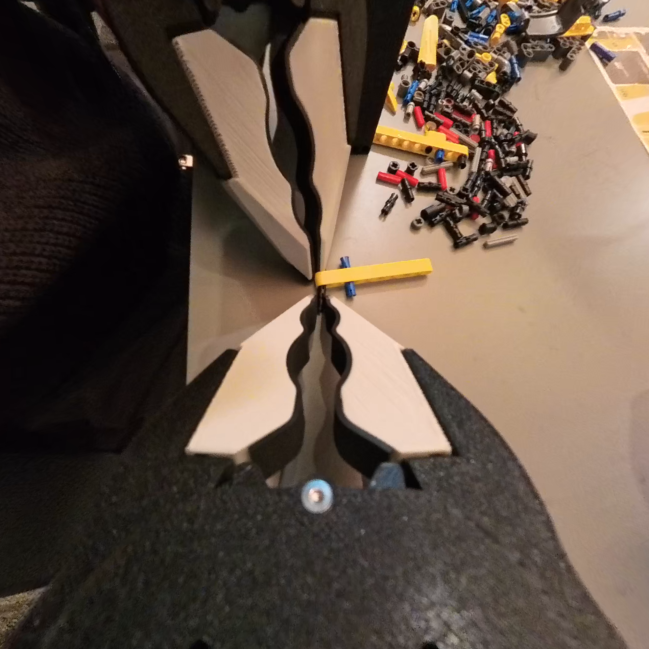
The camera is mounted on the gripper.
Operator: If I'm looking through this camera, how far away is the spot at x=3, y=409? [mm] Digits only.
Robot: 193
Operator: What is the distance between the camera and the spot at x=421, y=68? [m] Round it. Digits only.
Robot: 0.21
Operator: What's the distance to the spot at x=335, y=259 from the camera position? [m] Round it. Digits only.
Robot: 0.16
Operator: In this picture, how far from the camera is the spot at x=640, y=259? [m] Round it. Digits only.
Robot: 0.19
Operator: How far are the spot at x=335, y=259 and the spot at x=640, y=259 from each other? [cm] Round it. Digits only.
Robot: 22
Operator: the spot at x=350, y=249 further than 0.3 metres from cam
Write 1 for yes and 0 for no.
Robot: 0
